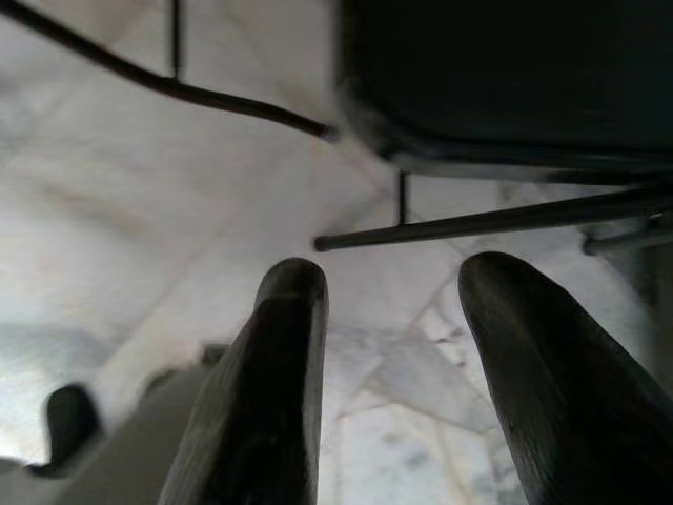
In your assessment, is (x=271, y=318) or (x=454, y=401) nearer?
(x=271, y=318)

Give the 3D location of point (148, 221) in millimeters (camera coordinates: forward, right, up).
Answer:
(648, -290, 43)

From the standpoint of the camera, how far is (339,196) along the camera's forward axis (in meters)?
0.665

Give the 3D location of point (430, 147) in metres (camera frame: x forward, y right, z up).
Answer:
(0.267, 0.058, 0.064)

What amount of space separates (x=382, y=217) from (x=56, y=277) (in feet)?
1.657

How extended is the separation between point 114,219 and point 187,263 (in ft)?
0.432

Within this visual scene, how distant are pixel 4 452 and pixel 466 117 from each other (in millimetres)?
783

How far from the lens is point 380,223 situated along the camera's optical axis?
0.666m

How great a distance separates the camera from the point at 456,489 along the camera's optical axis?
0.671 metres

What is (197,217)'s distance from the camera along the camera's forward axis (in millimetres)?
651

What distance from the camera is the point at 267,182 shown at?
65.9cm

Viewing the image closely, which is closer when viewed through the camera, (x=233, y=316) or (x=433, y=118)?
(x=433, y=118)

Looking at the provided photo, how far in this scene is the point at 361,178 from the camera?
66.9 centimetres

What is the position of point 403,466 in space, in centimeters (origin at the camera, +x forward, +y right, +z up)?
(66.9, 10.2, -34.2)

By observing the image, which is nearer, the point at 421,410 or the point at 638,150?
the point at 638,150

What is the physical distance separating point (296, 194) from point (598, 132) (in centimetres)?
45.5

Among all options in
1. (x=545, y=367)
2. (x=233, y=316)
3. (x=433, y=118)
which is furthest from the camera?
(x=233, y=316)

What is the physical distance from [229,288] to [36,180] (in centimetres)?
34.1

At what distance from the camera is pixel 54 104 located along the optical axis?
0.652 meters

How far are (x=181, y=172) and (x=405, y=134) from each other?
48.2cm

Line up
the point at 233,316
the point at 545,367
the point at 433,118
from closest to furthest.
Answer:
1. the point at 545,367
2. the point at 433,118
3. the point at 233,316

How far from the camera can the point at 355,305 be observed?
66.8cm

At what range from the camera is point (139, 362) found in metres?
0.638
